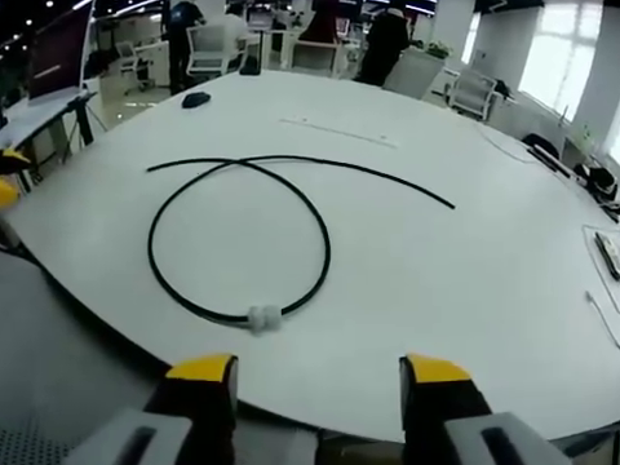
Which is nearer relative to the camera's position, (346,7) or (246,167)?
(246,167)

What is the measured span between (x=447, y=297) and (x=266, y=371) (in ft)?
0.74

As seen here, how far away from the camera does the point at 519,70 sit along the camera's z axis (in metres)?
2.46

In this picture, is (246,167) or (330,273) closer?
(330,273)

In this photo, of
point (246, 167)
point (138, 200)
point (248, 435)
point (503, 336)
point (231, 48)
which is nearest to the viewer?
point (248, 435)

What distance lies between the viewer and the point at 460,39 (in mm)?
3364

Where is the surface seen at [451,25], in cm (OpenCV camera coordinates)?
(241.2, -367.5, 325.2)

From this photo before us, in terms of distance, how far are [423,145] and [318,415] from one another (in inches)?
25.17

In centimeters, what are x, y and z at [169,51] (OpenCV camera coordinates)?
(-188.0, -240.5, 266.6)

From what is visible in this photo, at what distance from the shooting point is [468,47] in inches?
138.49

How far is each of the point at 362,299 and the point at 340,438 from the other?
15.2 cm

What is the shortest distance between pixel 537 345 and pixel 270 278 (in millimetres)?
365

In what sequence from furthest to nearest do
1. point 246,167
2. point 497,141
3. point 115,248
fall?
point 497,141, point 246,167, point 115,248

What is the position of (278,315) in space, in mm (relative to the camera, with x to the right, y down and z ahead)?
(-32, 82, 259)

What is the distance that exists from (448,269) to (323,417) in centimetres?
25.0

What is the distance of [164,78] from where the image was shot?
3263mm

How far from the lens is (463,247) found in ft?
1.21

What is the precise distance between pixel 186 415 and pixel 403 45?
9.361ft

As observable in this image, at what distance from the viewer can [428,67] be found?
46.42 inches

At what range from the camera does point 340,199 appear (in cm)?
41.5

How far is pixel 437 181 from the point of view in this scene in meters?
0.50

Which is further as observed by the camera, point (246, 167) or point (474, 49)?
point (474, 49)

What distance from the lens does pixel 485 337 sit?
0.847 feet
